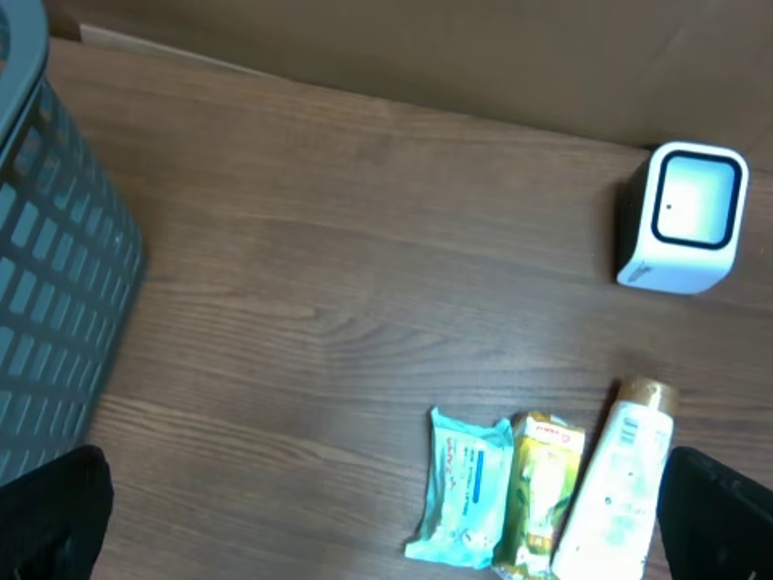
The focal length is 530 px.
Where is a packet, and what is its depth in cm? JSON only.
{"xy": [472, 450], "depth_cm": 44.6}
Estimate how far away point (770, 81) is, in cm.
46.0
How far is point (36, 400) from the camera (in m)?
0.357
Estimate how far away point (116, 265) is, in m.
0.438
